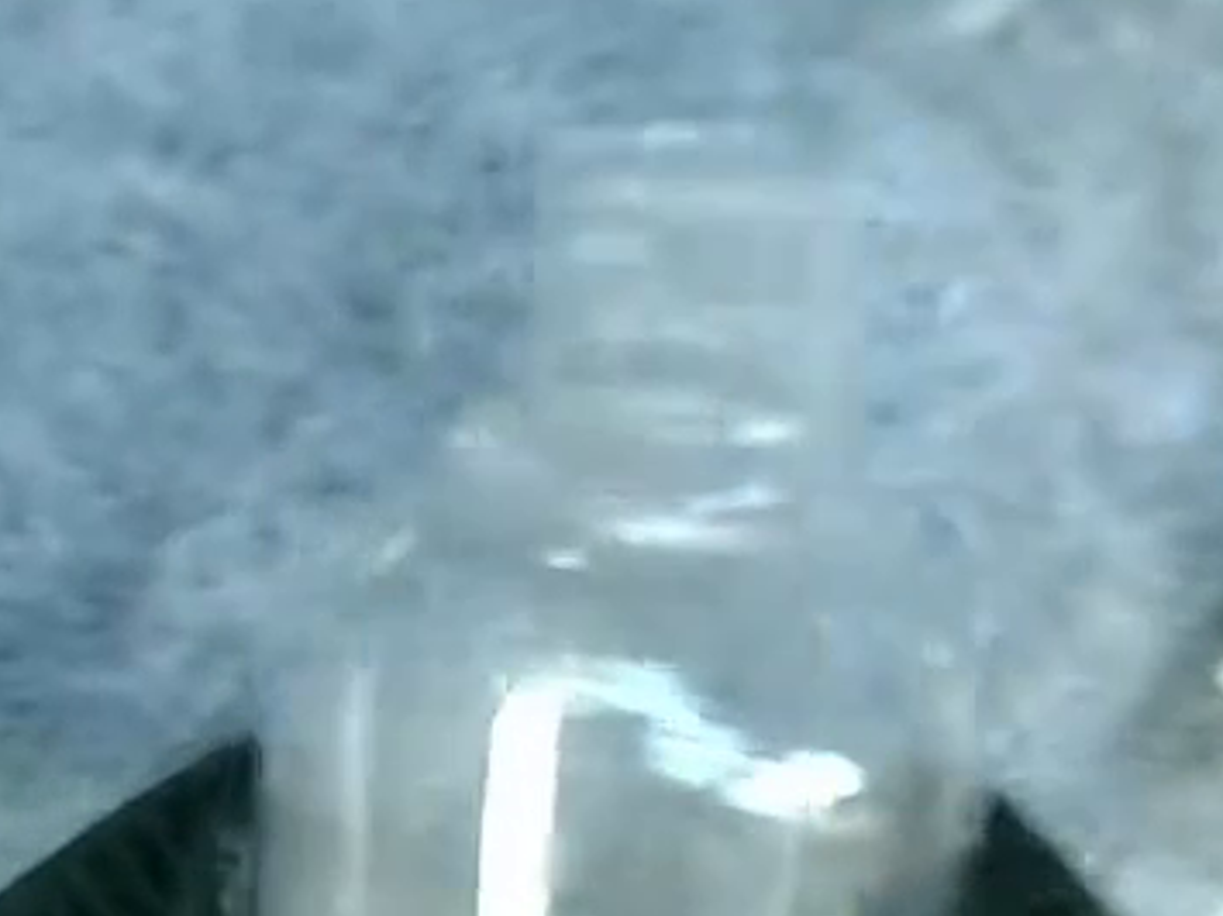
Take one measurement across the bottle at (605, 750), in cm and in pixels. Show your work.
Actual span ≈ 5.0 cm
Endpoints: (283, 696), (973, 812)
Span in pixels = √((973 - 283)² + (812 - 696)²) = 700 px
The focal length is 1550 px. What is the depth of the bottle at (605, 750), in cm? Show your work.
Depth = focal length × actual span / span in pixels = 1550 × 5.0 / 700 = 11.1 cm
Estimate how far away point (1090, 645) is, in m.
0.112
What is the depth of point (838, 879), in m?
0.110
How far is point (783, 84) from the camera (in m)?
0.098
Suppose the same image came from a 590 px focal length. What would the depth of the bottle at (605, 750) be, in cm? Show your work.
Depth = focal length × actual span / span in pixels = 590 × 5.0 / 700 = 4.2 cm
